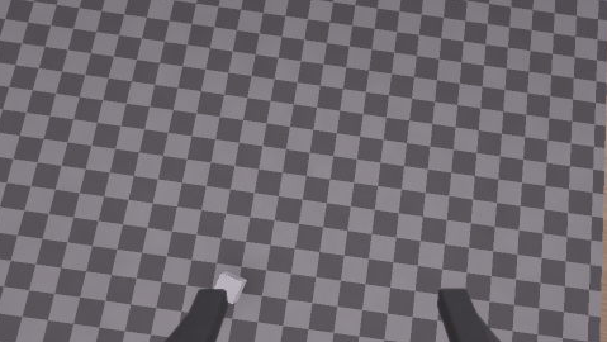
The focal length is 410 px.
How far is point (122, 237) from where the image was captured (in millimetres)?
394

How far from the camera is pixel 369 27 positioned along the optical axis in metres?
0.42

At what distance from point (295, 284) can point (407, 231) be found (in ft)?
0.38

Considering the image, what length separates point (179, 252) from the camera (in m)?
0.39

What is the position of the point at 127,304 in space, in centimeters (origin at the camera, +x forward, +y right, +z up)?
(38.3, -15.8, -12.1)

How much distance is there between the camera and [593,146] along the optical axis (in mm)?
380

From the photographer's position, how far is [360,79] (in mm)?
408

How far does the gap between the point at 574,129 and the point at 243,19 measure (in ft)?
1.16

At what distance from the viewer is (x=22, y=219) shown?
403mm

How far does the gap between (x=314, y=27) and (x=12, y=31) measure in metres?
0.30

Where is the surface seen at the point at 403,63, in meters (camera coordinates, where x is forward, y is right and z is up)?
(0.408, 0.103, 0.109)

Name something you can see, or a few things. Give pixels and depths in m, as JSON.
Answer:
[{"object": "block", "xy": [231, 285], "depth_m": 0.360}]

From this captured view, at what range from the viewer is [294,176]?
1.292ft

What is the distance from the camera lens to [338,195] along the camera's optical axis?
0.39 m

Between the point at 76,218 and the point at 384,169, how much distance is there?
294 millimetres
